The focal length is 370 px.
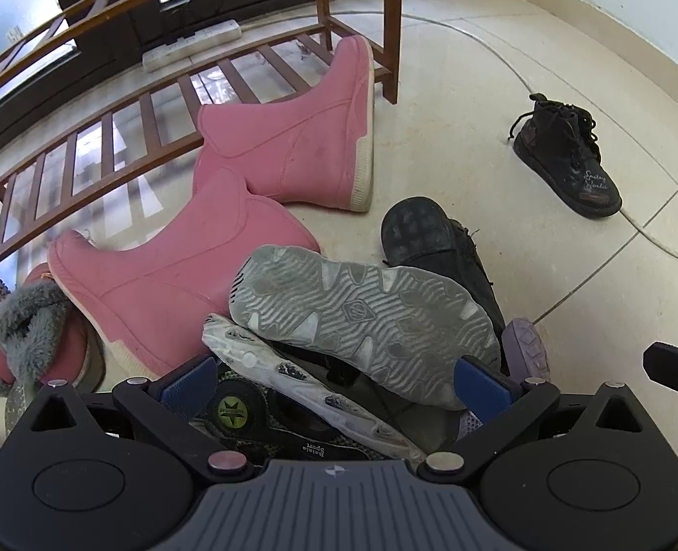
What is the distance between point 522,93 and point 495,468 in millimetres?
636

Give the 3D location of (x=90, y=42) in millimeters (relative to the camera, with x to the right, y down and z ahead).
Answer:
(-543, -505, 544)

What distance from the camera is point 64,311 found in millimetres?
283

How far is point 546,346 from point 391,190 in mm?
239

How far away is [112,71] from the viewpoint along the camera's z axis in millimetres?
627

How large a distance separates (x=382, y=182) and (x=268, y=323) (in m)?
0.241

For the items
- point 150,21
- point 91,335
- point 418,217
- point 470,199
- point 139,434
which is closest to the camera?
point 139,434

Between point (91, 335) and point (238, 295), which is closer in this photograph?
point (238, 295)

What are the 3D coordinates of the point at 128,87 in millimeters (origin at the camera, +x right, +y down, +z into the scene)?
(-441, -390, 605)

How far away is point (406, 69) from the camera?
21.58 inches

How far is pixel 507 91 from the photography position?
51.4cm

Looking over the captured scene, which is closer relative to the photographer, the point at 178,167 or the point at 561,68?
the point at 178,167

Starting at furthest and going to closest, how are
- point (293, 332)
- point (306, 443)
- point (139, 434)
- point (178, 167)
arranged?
1. point (178, 167)
2. point (293, 332)
3. point (306, 443)
4. point (139, 434)

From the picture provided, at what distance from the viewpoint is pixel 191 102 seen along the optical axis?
451 millimetres

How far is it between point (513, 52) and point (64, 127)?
3.106 feet

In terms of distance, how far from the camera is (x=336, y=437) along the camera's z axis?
207 millimetres

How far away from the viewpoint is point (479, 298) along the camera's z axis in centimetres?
27.1

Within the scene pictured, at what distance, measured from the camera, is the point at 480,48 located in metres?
0.594

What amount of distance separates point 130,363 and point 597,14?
4.003 feet

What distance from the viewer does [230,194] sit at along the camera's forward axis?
1.063ft

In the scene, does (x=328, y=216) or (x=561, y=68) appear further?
(x=561, y=68)

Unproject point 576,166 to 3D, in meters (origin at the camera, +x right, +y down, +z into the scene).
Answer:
(0.286, -0.130, 0.362)

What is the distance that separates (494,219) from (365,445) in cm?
29.0
